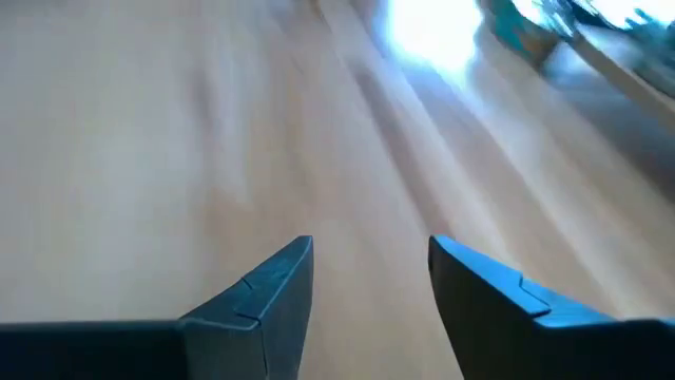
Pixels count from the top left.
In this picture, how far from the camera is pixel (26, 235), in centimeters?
The distance between the lens and pixel (26, 235) is 11.0 centimeters.
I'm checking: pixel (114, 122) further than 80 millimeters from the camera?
Yes.
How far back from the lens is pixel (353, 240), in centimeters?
The estimated depth of pixel (353, 240) from the camera is 14.7 centimeters.
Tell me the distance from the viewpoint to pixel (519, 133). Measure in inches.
Along the camera's viewing axis, pixel (519, 133) is 9.6 inches out.
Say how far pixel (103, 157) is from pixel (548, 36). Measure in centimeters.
From pixel (103, 157) to pixel (548, 36) it is 37.1 centimeters.
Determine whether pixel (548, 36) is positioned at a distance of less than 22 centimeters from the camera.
No.
